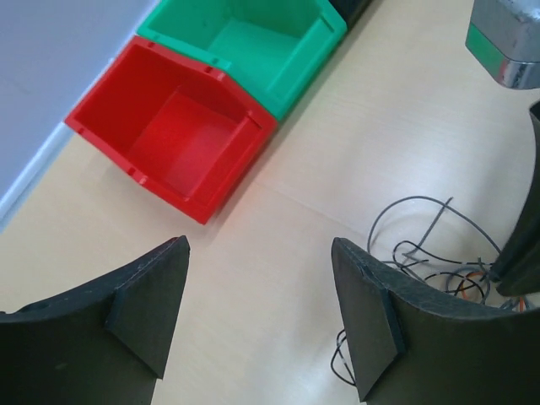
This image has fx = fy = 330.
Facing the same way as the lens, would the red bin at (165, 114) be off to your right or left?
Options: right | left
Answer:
left
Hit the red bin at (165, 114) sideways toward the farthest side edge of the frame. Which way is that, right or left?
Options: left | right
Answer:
right
